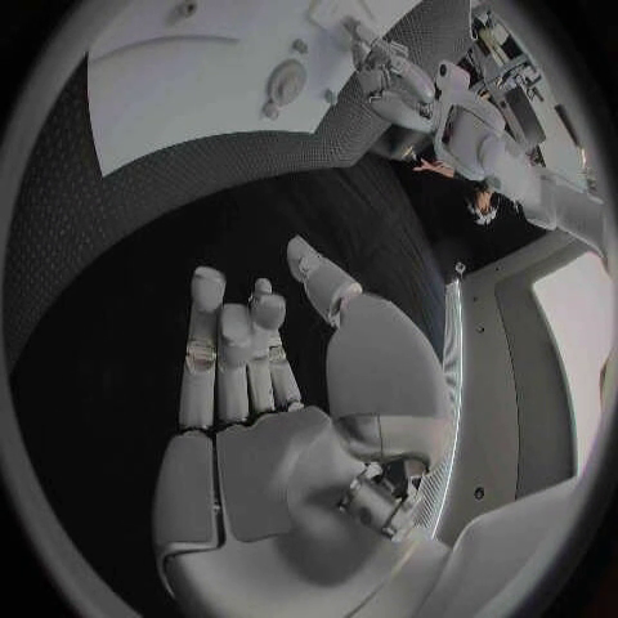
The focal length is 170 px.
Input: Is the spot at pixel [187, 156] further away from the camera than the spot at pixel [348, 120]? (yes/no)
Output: no
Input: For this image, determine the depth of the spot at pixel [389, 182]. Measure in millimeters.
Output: 2044 millimeters or so.
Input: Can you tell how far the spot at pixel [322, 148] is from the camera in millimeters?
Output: 408 millimeters from the camera.
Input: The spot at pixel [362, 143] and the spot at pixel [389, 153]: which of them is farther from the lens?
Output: The spot at pixel [389, 153] is the more distant one.
